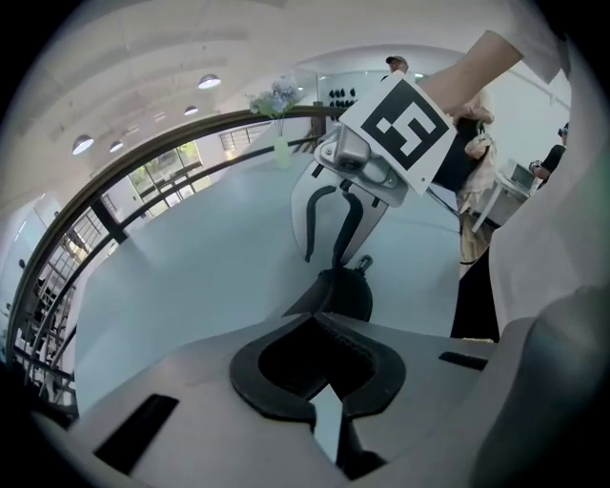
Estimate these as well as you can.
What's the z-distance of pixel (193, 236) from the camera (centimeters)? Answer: About 27.7 centimeters.
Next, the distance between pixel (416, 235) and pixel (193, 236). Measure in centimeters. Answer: Straight line: 46.5 centimeters.
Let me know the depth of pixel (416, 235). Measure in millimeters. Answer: Around 237 millimeters.
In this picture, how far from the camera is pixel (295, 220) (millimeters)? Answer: Roughly 155 millimeters from the viewpoint.
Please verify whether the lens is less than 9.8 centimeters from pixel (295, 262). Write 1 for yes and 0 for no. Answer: 0
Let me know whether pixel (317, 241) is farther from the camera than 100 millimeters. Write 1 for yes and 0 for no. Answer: 1
